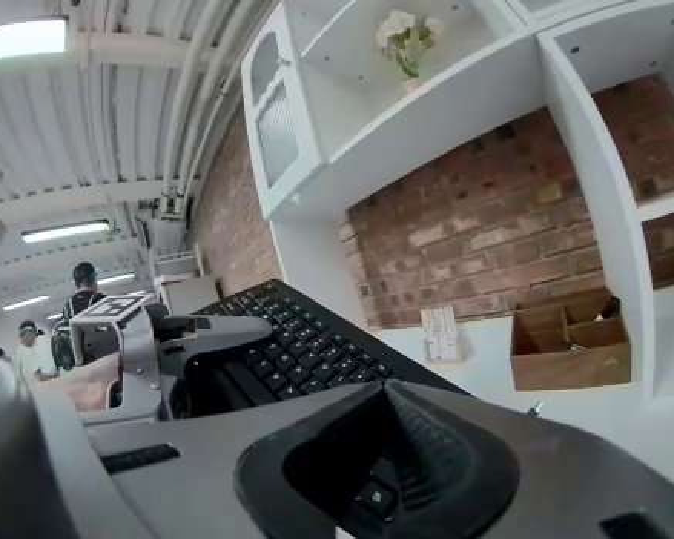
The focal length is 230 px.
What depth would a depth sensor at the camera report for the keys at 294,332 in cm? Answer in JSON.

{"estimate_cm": 25}

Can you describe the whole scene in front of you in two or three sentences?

A black keyboard is held up close to the camera, beside gripper parts, above a white desk with shelves set against a brick wall. On the desk there is a brown organizer box with compartments, and a vase of pale flowers stands on a shelf above. In the background on the left, a few people are standing in a large room with a white ceiling, exposed pipes and bright strip lights.

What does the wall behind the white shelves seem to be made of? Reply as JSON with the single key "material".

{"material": "brick"}

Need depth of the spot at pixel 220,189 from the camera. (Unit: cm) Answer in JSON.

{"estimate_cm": 212}

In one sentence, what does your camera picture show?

It shows a close-up, tilted view of a black keyboard and gripper parts in front of a white shelving unit and desk, with people in the background of a large room.

